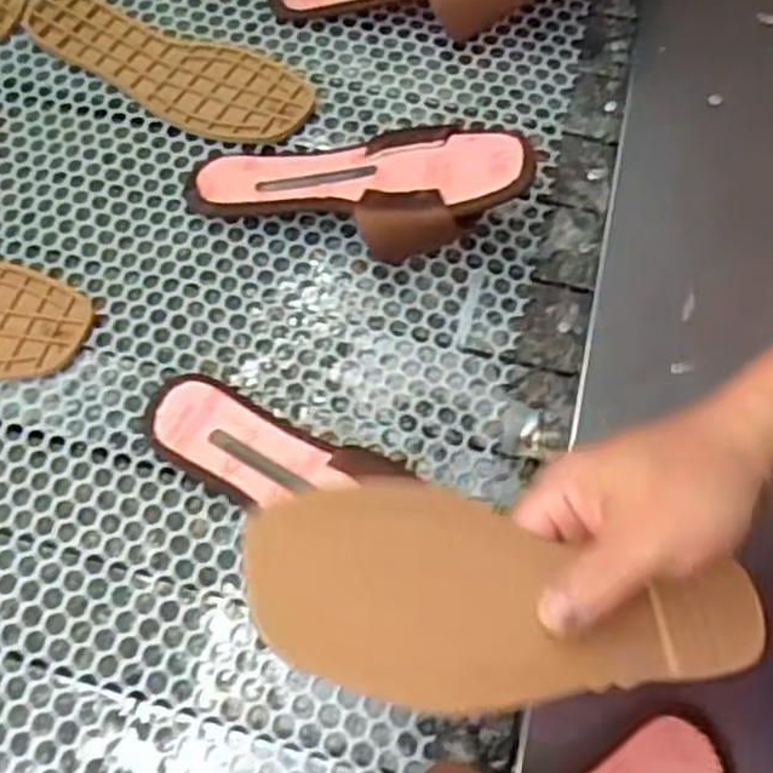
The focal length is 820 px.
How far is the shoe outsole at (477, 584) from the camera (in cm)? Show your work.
Edge pixels: (243, 528), (759, 660)
True size ≈ 21.7 cm
Size in pixels = √((759 - 243)² + (660 - 528)²) = 533 px
Distance = focal length · true size / size in pixels = 820 · 21.7 / 533 = 33.4 cm
